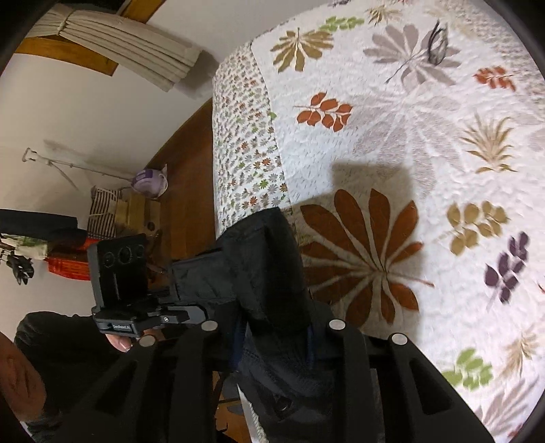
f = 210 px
Prompt: From the camera's viewpoint, is the spot at pixel <375, 330> closer in than the spot at pixel <178, 194>? Write 1 for yes and 0 for no.
Response: 1

Prompt: I'm wondering how far the spot at pixel <197, 241> is from the spot at pixel <375, 330>. (in mm) Leave out the unit.
Response: 1188

Prompt: Which is nearer to us in this shot, the spot at pixel <240, 155> or the spot at pixel <197, 241>?
Response: spot at pixel <240, 155>

Prompt: Of the spot at pixel <378, 193> and the spot at pixel <124, 216>, which one is farther from the camera?
Response: spot at pixel <124, 216>

Prompt: Depth estimate for the spot at pixel <95, 233>, please. (in mm) Leave out the unit.
Response: 1102

